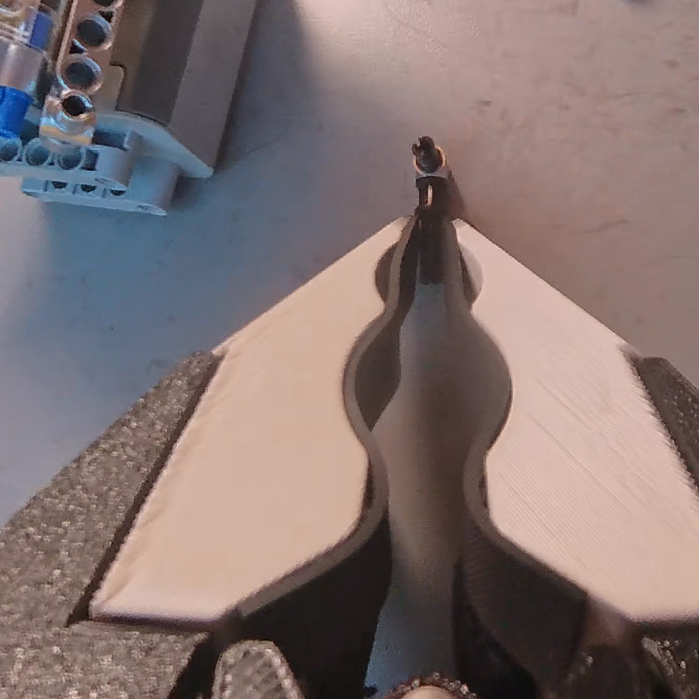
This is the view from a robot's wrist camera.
Operator: Compute the depth of the small black pin near (429, 170) in camera coordinates. Answer in a sentence.
Robot: The z-distance from the camera to the small black pin near (429, 170) is 147 mm.
Operator: The small black pin near (429, 170) to the point at (697, 186), how far? Answer in a sentence.
Robot: A string stretched from the small black pin near (429, 170) to the point at (697, 186) would measure 59 mm.
Operator: Determine whether the point at (697, 186) or the point at (269, 582) is closer to the camera. Answer in a sentence.
Robot: The nearer to the camera, of the point at (697, 186) and the point at (269, 582), is the point at (269, 582).
Operator: What distance is there between the point at (606, 504) and the point at (285, 324)? Answer in a sentence.
Robot: The vector from the point at (606, 504) to the point at (285, 324) has a length of 54 mm.
Operator: Is the point at (498, 528) out past 200 mm from the camera?
Robot: No.
